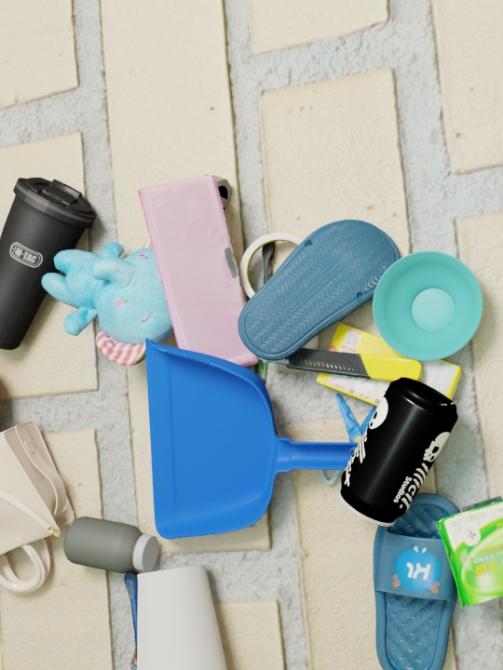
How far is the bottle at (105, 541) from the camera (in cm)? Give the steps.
Opposite edges: (64, 537), (160, 554)
Physical size across the view ≈ 12.0 cm
Size in the image = √((160 − 64)² + (554 − 537)²) = 97 px
Focal length ≈ 850 px
Depth = focal length × physical size / size in the image = 850 × 12.0 / 97 = 105.2 cm
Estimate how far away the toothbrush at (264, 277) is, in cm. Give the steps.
Opposite edges: (268, 241), (263, 380)
Physical size across the view ≈ 16.9 cm
Size in the image = √((268 − 263)² + (380 − 241)²) = 139 px
Depth = focal length × physical size / size in the image = 850 × 16.9 / 139 = 103.3 cm
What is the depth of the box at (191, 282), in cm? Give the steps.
Opposite edges: (199, 176), (233, 363)
Physical size across the view ≈ 22.4 cm
Size in the image = √((233 − 199)² + (363 − 176)²) = 190 px
Depth = focal length × physical size / size in the image = 850 × 22.4 / 190 = 100.2 cm
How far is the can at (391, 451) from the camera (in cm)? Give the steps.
Opposite edges: (431, 387), (361, 515)
Physical size across the view ≈ 15.6 cm
Size in the image = √((431 − 361)² + (515 − 387)²) = 146 px
Depth = focal length × physical size / size in the image = 850 × 15.6 / 146 = 90.8 cm
